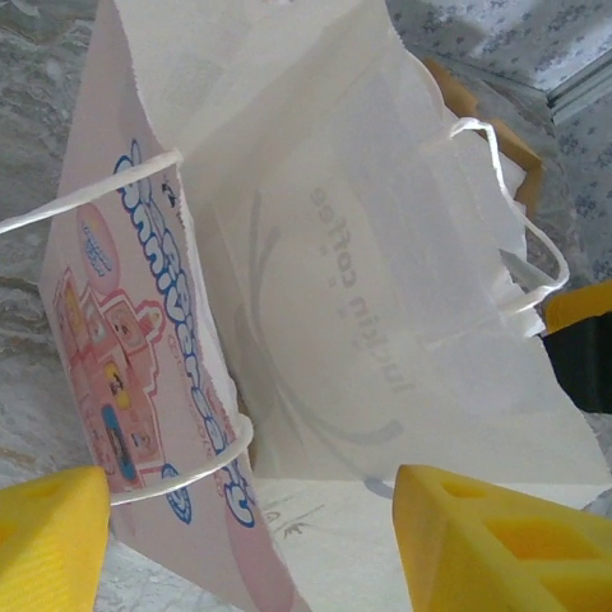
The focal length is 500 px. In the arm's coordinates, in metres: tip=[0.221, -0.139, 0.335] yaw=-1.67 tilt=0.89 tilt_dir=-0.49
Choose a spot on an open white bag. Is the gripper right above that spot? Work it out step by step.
Open white bag: at (365, 282)
Where the gripper would land: (66, 490)
Gap right in the picture ≈ 0.103 m
Gap up in the picture ≈ 0.096 m
Picture right, in the arm's axes = (cos(yaw), sin(yaw)) = (cos(-1.67), sin(-1.67)) = (-0.099, -0.995)
Picture up, in the arm's axes = (-sin(yaw), cos(yaw)) = (0.995, -0.099)
Move = gap right * picture right + gap up * picture up = 0.103 * (-0.099, -0.995) + 0.096 * (0.995, -0.099) = (0.085, -0.112) m
Target = tip + move = (0.221, -0.139) + (0.085, -0.112) = (0.306, -0.251) m
Length of the move = sqrt(0.085^2 + (-0.112)^2) = 0.141 m
Lined up (within 0.02 m)? 0.141 >= 0.02, so no
